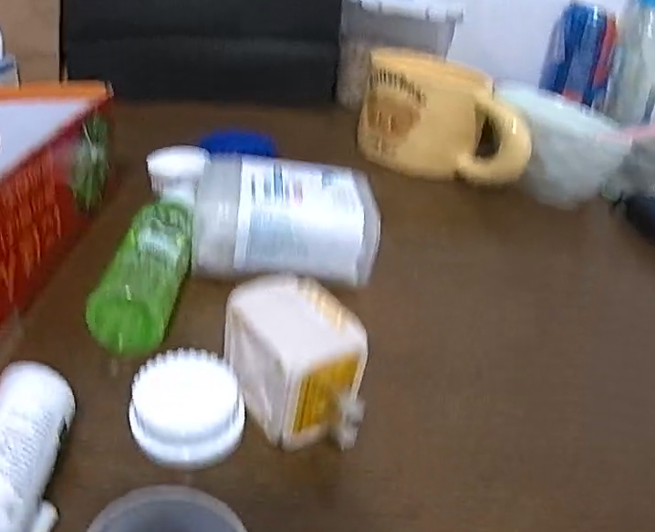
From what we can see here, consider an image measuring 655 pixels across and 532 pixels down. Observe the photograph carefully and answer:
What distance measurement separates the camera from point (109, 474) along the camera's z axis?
16.4cm

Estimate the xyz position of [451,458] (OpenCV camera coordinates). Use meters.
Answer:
(0.046, 0.068, 0.192)

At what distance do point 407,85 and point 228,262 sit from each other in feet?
0.695

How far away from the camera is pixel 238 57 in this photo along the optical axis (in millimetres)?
489

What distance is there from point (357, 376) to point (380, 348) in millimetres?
55

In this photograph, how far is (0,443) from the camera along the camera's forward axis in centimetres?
13.8

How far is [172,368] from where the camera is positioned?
18.8cm

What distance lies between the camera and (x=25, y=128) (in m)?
0.303

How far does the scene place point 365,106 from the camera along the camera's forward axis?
1.375 feet

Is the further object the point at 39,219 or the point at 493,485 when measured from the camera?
the point at 39,219

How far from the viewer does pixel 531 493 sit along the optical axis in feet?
0.602

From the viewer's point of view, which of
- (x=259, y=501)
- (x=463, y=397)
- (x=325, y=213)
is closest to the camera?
(x=259, y=501)

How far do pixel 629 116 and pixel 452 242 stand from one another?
0.376 m

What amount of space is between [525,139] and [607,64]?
276mm

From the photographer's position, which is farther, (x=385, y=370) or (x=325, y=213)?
(x=325, y=213)

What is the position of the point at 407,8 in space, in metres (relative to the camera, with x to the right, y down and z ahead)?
(0.075, -0.235, 0.466)

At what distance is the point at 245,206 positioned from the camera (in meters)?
0.243

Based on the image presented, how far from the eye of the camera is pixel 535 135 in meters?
0.385

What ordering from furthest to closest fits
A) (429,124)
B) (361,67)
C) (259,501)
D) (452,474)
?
1. (361,67)
2. (429,124)
3. (452,474)
4. (259,501)

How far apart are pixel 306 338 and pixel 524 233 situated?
0.776 ft

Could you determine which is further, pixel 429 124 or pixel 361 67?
pixel 361 67

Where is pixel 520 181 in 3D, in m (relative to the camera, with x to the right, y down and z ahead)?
(0.150, -0.072, 0.421)

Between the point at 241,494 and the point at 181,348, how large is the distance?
74mm
